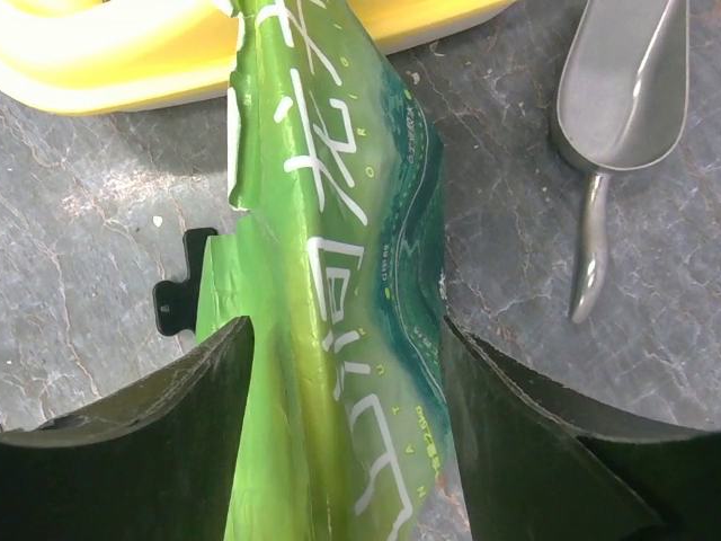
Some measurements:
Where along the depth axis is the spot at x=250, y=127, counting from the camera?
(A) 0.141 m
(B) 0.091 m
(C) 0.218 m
(A)
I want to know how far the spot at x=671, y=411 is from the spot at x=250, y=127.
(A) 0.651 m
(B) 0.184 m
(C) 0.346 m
(C)
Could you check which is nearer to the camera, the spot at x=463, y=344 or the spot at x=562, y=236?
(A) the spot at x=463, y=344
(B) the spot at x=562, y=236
(A)
